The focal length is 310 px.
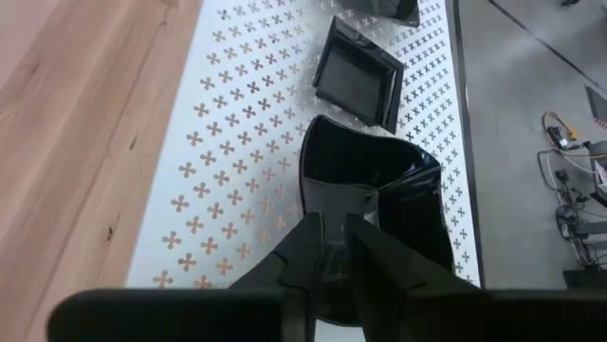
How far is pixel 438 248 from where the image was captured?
0.513 feet

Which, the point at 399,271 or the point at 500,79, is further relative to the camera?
the point at 500,79

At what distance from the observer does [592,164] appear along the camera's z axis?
2579 mm

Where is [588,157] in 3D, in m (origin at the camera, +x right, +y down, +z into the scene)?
(2.446, -0.136, 2.631)

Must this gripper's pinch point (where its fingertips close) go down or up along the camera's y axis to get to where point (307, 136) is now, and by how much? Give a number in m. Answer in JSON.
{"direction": "up", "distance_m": 0.035}

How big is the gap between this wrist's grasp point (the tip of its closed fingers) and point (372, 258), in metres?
0.034

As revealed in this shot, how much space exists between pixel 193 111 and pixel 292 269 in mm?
112

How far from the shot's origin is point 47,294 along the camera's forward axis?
20.8 cm

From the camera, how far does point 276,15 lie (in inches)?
7.75

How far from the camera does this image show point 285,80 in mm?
185

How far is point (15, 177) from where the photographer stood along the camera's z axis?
0.715 feet

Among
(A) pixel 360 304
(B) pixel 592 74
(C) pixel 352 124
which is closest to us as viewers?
(A) pixel 360 304

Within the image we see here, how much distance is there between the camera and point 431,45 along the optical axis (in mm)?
276

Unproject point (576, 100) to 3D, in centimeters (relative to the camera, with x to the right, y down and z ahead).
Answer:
(276.0, -73.8, 310.3)

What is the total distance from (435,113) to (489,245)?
6.295 ft

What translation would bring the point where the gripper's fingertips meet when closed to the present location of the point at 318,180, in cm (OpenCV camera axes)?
(-0.4, -1.5, 3.6)

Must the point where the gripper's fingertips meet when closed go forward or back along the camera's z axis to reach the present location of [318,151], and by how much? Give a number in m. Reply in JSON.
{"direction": "forward", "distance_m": 0.035}

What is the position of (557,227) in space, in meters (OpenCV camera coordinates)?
(1.859, 0.399, 2.245)

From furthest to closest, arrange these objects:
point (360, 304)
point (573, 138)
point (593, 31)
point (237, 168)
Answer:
point (593, 31), point (573, 138), point (237, 168), point (360, 304)

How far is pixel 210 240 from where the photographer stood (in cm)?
13.7

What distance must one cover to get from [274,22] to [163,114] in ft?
0.479

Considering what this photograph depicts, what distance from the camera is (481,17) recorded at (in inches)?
107.47

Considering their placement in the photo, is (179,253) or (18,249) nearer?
(179,253)

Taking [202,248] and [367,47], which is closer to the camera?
[202,248]

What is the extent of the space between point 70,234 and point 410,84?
0.919 ft

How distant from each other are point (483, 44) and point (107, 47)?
303.5 cm

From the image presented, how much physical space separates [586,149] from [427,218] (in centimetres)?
348.2
